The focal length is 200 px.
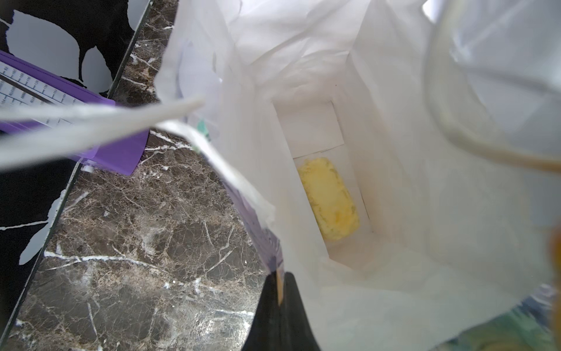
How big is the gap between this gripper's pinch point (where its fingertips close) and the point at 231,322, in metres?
0.245

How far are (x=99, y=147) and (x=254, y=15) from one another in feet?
0.921

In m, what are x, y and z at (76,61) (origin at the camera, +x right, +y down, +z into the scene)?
(-0.336, -0.172, 0.332)

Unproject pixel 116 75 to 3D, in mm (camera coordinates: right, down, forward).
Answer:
(-294, -164, 365)

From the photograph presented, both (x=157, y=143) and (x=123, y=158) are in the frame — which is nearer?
(x=123, y=158)

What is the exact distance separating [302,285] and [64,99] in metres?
0.317

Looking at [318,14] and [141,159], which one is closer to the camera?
[318,14]

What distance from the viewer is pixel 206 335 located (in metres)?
0.273

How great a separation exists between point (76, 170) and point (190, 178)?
18.2 cm

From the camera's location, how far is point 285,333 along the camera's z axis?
6.2cm

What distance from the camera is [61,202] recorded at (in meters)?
0.301

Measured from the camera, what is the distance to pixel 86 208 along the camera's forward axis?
300 millimetres

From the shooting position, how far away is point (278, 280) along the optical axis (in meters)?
0.081

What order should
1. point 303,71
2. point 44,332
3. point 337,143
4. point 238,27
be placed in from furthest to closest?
point 44,332 → point 337,143 → point 303,71 → point 238,27

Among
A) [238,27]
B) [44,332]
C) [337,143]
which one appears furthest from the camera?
[44,332]

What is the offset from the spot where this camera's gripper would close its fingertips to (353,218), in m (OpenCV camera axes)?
(0.079, -0.005, 0.106)

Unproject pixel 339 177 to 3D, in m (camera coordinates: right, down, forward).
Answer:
(0.068, 0.007, 0.210)

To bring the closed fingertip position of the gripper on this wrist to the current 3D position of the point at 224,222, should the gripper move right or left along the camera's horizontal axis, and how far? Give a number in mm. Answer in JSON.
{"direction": "left", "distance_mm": 79}

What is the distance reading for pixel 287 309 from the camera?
69 mm

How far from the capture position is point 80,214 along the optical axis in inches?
11.72

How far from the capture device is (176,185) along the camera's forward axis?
12.22 inches

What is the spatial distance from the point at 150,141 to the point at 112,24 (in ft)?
0.811

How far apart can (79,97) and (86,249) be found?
0.656 ft

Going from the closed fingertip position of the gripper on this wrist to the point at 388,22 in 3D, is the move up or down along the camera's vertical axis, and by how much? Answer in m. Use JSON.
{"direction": "up", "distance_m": 0.131}

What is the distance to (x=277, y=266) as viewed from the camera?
0.084 metres

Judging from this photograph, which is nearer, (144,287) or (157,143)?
(144,287)

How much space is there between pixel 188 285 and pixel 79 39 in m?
0.418
